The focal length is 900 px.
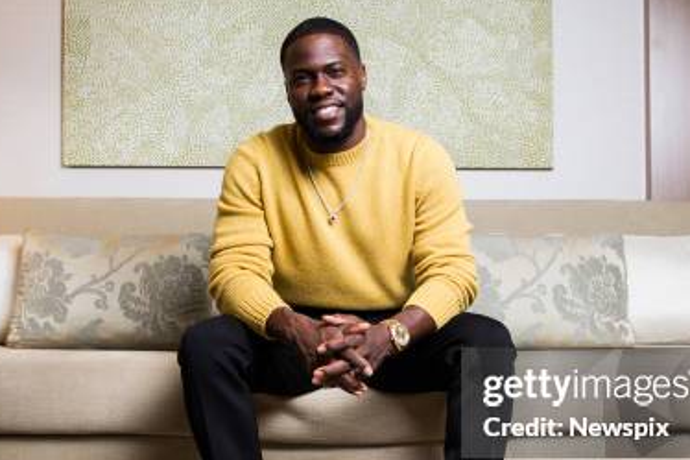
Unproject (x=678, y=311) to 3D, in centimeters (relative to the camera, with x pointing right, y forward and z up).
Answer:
(87, 233, -21)

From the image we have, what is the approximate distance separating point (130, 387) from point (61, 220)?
0.94 meters

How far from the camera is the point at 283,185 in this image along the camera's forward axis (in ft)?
6.07

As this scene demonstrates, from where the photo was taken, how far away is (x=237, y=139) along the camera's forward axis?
2.87 m

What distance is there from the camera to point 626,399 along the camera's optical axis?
6.15 feet

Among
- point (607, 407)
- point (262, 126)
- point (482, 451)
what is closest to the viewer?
point (482, 451)

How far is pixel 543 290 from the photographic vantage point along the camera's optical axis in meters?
2.25

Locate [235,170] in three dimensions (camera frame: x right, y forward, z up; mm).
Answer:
(-226, 1870, 121)

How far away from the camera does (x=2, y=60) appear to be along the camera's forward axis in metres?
2.92

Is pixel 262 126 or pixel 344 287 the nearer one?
pixel 344 287

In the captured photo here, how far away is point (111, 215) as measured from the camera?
8.50 ft

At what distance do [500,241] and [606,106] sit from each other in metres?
0.87

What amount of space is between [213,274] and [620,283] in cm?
108

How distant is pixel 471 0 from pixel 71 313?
1574mm

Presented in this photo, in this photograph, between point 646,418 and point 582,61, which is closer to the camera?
point 646,418

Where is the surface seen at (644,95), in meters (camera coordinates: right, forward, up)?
(0.97, 2.94, 0.44)

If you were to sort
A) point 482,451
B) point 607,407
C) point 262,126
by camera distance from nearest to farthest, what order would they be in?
point 482,451 → point 607,407 → point 262,126

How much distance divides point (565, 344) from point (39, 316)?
131 centimetres

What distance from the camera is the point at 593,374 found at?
1863 millimetres

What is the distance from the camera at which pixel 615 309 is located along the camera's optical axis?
2.25 meters

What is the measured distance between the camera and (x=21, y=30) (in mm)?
2922

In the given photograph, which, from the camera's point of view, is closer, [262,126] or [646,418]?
[646,418]

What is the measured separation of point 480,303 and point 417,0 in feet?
3.70
